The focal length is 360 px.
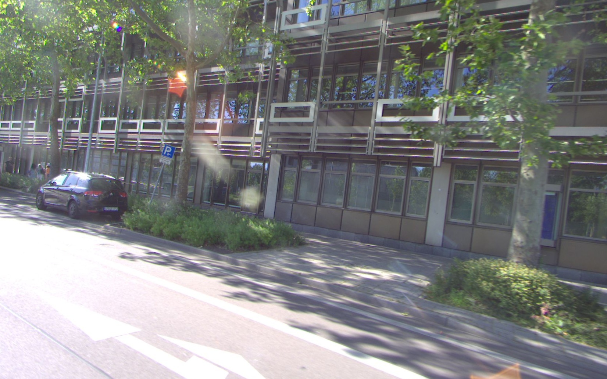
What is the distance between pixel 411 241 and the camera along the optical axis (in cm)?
1397

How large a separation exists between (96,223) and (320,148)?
363 inches

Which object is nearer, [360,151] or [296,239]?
[296,239]

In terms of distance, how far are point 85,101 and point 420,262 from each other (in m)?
28.8

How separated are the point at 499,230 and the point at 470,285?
653cm

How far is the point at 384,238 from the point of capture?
14.5 metres

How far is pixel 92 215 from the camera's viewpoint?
13.7 metres

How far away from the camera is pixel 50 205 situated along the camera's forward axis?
13171 mm

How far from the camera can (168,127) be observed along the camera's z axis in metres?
24.9

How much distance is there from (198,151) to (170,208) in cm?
1173

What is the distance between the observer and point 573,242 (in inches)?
455

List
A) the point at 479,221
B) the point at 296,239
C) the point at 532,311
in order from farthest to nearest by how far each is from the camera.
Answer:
the point at 479,221 → the point at 296,239 → the point at 532,311

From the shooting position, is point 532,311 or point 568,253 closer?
point 532,311

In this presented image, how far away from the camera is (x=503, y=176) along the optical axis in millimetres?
15215

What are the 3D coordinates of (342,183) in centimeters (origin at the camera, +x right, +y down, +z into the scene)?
(170, -23, 1583)

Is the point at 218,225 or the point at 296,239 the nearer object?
the point at 218,225

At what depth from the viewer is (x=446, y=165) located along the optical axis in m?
13.5

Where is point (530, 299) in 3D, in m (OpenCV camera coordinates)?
(3.91, 1.83, 6.31)

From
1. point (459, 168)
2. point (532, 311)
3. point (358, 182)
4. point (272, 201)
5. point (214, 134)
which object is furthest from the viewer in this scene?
point (214, 134)

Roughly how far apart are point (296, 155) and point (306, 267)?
9.24 meters

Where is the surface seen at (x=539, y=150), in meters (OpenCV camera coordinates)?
(4.49, -0.72, 7.07)

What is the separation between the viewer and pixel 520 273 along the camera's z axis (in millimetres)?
6515

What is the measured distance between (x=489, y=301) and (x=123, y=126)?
2775 centimetres
